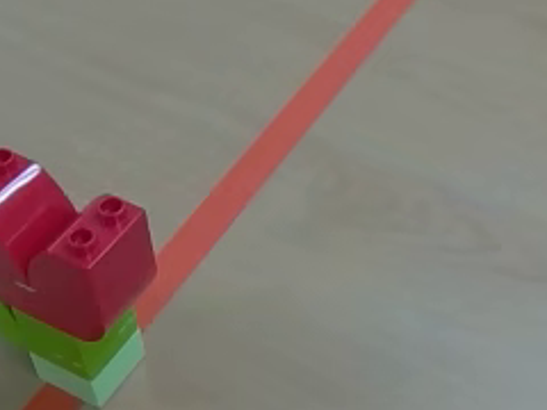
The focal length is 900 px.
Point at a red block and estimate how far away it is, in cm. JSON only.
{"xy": [60, 265], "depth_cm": 29.1}
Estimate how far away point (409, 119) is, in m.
0.486
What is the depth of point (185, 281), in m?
0.408
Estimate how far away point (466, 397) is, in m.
0.380
